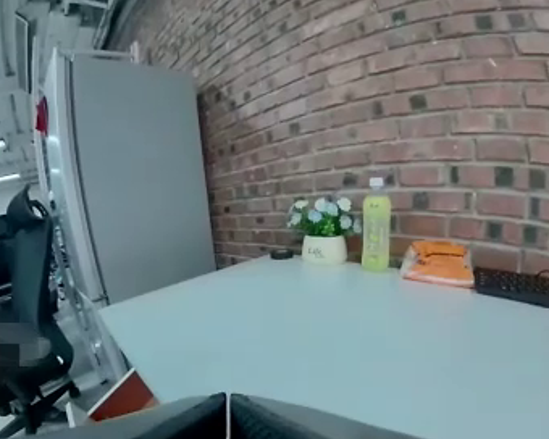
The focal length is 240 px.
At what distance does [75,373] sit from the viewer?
101.9cm

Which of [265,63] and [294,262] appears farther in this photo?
[265,63]

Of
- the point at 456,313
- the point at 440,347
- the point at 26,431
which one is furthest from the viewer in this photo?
the point at 26,431

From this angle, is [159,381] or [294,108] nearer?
[159,381]

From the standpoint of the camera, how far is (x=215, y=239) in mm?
1133

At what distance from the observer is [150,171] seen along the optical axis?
0.817 m

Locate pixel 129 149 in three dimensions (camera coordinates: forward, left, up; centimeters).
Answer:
(75.4, 47.6, 26.0)

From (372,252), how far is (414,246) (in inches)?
3.87

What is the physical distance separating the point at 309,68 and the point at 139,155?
0.612 metres

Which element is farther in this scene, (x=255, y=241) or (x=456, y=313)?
(x=255, y=241)

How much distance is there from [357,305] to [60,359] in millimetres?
1133

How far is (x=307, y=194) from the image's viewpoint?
0.795 m

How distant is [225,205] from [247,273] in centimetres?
48.7

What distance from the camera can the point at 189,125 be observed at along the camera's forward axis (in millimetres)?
950

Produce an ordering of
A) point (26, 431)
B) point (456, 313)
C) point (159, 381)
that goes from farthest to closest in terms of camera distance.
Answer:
point (26, 431) > point (456, 313) > point (159, 381)

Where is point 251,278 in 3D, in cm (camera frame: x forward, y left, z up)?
(59.6, 5.7, -14.6)

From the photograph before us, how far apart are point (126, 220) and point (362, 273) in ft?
2.421

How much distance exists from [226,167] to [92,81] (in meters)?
0.584

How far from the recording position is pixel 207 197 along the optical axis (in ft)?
3.331

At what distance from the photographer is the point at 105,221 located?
0.679 m

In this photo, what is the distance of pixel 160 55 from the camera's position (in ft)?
4.039

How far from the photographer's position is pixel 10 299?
77.3cm

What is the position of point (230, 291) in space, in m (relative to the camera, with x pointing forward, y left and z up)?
(0.509, 0.095, -0.155)
